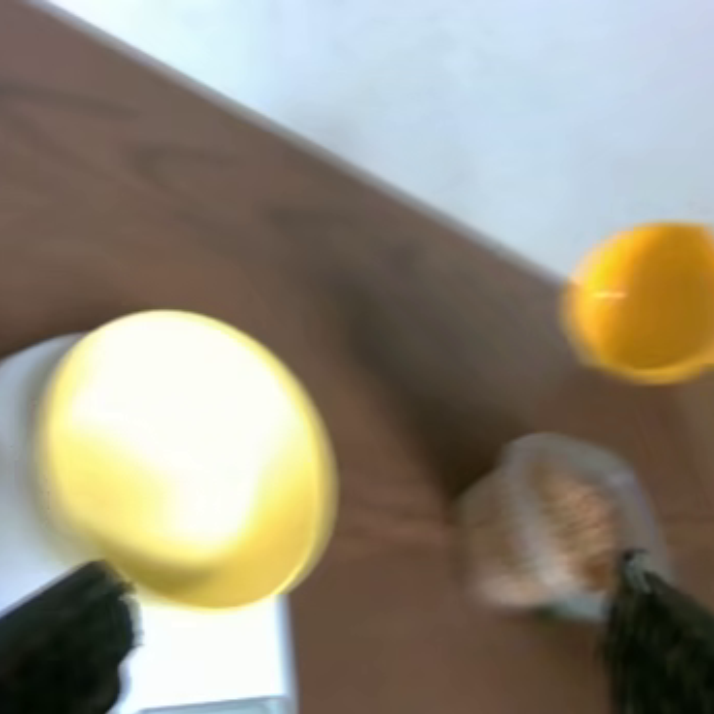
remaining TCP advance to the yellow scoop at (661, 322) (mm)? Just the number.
188
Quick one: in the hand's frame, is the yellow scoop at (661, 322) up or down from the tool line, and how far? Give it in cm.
3.2 down
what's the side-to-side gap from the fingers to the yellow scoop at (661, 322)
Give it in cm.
11.9 right
